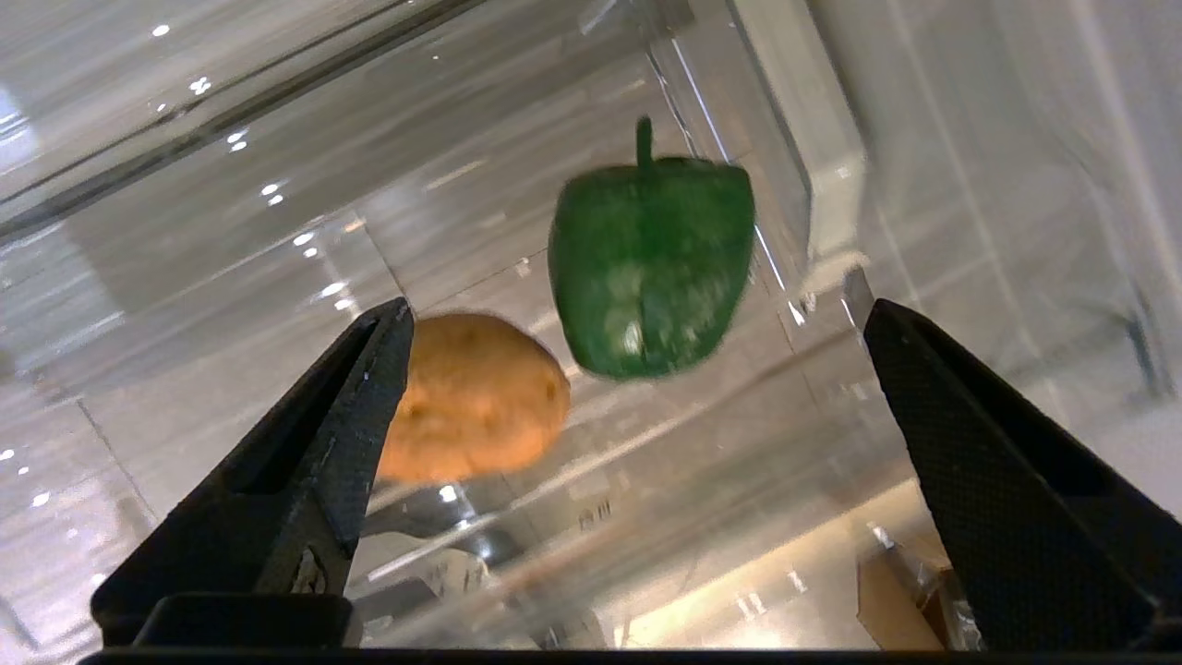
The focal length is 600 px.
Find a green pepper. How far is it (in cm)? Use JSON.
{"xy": [654, 218], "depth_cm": 18.8}
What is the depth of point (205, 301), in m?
0.30
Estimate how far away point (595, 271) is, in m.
0.19
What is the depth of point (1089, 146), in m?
0.14
